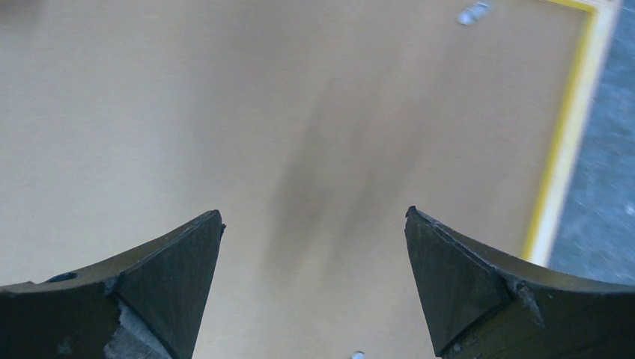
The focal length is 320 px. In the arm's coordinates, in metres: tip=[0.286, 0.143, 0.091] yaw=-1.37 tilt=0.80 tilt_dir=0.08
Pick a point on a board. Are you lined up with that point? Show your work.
Board: at (225, 112)
Spot straight below the gripper: (299, 193)
Offset right in the image ≈ -0.049 m
Offset up in the image ≈ 0.056 m
Image right, in the arm's axes = (cos(yaw), sin(yaw)) = (cos(-1.37), sin(-1.37)) = (0.199, -0.980)
Image up, in the arm's axes = (-sin(yaw), cos(yaw)) = (0.980, 0.199)
Move = offset right * image right + offset up * image up = -0.049 * (0.199, -0.980) + 0.056 * (0.980, 0.199) = (0.045, 0.059) m
Target = tip + move = (0.286, 0.143) + (0.045, 0.059) = (0.331, 0.202) m
Length of the move = sqrt(0.045^2 + 0.059^2) = 0.074 m
Lined up (within 0.02 m)? 0.074 >= 0.02, so no
